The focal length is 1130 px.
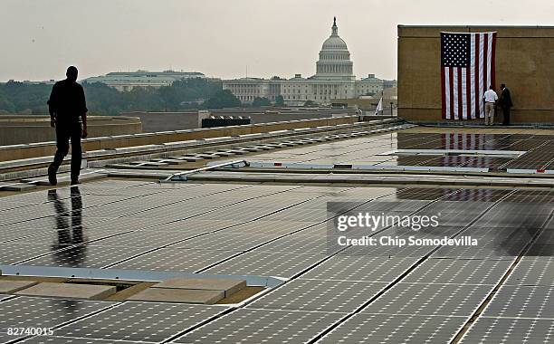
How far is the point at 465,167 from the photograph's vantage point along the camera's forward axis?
61.8ft

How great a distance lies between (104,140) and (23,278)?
14.8 metres

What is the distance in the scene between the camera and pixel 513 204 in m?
13.3

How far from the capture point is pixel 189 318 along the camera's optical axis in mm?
7211

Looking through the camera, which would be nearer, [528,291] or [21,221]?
[528,291]

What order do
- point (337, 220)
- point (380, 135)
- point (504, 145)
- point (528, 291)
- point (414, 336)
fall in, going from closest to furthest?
1. point (414, 336)
2. point (528, 291)
3. point (337, 220)
4. point (504, 145)
5. point (380, 135)

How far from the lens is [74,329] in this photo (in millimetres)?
6914

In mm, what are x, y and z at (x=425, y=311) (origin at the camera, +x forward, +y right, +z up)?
(7379, 965, -912)

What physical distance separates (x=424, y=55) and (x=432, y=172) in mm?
22083

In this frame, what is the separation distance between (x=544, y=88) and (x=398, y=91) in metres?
4.99

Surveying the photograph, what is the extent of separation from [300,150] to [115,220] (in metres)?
12.3

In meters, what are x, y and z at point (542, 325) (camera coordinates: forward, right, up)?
(6.95, 1.63, -0.94)

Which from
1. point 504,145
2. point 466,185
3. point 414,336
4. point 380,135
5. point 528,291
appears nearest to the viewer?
point 414,336

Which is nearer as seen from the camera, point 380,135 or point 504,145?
point 504,145

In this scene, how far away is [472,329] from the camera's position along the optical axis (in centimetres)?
689

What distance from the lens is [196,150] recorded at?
2330cm

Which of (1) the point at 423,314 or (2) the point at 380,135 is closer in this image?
(1) the point at 423,314

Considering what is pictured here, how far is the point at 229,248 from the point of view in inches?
395

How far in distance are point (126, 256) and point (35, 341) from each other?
9.78 ft

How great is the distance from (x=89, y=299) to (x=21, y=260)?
1.84m

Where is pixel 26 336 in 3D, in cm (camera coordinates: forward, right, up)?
(674, -149, -98)

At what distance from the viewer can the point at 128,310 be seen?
744cm

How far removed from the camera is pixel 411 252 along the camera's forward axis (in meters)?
9.75
